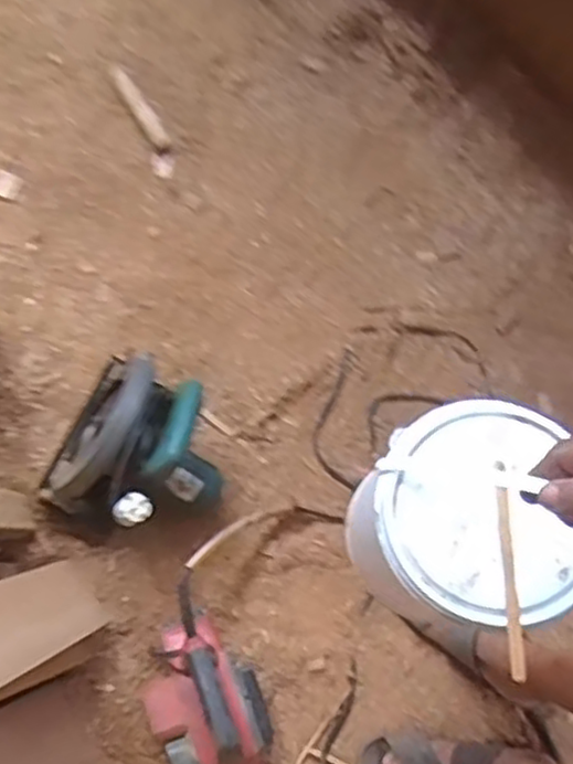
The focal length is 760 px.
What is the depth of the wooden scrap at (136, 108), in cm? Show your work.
Edge pixels: (112, 65), (167, 151)
True size ≈ 17.4 cm
Size in pixels = √((167 - 112)² + (151 - 65)²) = 102 px
Depth = focal length × true size / size in pixels = 760 × 17.4 / 102 = 129.6 cm
